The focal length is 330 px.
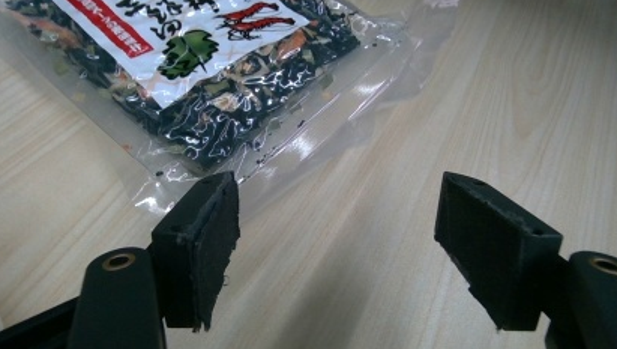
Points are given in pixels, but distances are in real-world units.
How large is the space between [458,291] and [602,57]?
0.668ft

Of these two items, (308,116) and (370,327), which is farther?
(308,116)

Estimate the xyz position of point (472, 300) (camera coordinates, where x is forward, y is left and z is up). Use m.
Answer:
(0.135, -0.068, -0.052)

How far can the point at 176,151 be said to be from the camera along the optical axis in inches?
5.78

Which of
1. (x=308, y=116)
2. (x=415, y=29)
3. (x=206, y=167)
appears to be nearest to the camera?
(x=206, y=167)

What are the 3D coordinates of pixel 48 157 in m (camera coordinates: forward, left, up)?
(0.150, 0.120, 0.008)

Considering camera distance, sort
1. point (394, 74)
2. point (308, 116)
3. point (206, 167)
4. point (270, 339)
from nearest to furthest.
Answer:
point (270, 339)
point (206, 167)
point (308, 116)
point (394, 74)

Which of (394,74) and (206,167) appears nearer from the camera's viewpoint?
(206,167)

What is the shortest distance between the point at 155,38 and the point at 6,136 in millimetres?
84

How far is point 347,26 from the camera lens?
0.203 m

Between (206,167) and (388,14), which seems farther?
(388,14)

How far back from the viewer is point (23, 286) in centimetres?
12.4

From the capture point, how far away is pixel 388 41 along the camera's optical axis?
20.5 centimetres

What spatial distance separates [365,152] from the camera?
0.165 m

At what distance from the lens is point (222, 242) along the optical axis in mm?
81

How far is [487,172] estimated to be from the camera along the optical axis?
166 mm

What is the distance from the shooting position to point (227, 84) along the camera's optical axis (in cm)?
16.3

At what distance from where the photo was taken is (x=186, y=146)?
14.7 cm

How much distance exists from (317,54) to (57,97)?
0.453 ft

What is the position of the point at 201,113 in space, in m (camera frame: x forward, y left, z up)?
(0.154, 0.050, 0.029)

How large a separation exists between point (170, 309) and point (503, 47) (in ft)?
0.801

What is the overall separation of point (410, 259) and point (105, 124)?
0.158 metres

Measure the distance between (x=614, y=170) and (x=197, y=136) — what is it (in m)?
0.217
